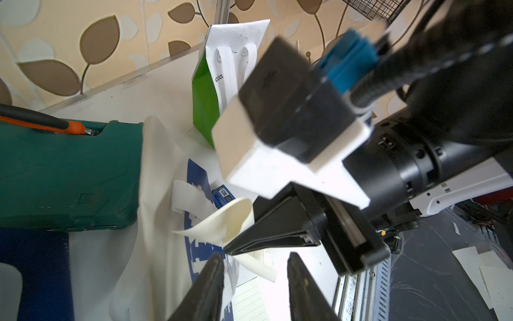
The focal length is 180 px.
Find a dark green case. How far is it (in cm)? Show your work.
Pixel: (70, 177)
Edge pixels: (71, 134), (71, 230)
Size in pixels = 230 − 134 = 96 px
Physical size ≈ 15.4 cm
Depth = focal length × physical size / size in pixels = 180 × 15.4 / 96 = 28.9 cm
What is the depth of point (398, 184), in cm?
12.7
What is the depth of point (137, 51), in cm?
49.7
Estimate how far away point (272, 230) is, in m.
0.140
